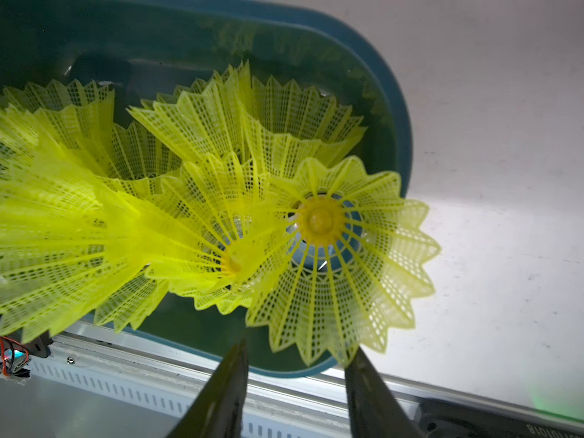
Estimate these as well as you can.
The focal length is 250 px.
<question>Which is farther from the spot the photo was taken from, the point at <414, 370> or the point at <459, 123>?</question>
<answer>The point at <414, 370>.</answer>
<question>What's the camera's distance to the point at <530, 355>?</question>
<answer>Roughly 18.0 cm.</answer>
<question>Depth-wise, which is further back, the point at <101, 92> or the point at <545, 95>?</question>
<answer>The point at <101, 92>.</answer>
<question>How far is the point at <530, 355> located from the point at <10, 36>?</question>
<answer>Roughly 39.2 cm.</answer>
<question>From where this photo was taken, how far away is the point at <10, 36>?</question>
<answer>Roughly 14.2 cm.</answer>
